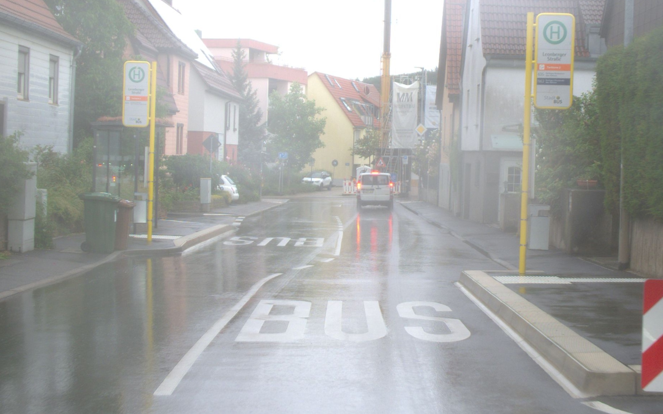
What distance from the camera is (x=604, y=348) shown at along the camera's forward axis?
8.17m

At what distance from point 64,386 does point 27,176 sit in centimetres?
1244

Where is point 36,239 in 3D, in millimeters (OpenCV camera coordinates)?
(-5096, 558, 21303)

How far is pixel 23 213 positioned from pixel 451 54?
40264 mm

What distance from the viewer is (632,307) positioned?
26.8 feet

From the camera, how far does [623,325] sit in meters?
8.15

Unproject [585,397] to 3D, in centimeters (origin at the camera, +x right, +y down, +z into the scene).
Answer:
(168, 125, 819)

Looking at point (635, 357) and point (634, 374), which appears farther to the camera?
point (635, 357)

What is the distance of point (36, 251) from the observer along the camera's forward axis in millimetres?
21319

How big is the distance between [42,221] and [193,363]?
486 inches

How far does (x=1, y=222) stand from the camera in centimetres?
2038

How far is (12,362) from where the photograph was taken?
2042cm

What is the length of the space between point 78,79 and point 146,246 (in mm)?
11987

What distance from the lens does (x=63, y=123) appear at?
32.4m

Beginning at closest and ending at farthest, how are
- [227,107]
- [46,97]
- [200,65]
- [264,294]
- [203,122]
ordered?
[264,294] → [46,97] → [200,65] → [203,122] → [227,107]

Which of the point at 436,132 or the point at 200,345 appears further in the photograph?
the point at 436,132

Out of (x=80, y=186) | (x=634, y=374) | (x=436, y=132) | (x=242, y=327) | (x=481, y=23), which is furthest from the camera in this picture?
(x=436, y=132)

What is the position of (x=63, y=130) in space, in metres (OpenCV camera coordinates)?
(-7.07, -1.99, 32.40)

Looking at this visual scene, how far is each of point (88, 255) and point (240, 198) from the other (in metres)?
36.3

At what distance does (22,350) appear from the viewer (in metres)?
20.8

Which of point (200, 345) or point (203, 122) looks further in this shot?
point (203, 122)

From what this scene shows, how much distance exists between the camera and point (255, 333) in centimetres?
1211

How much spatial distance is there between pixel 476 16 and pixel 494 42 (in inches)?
268
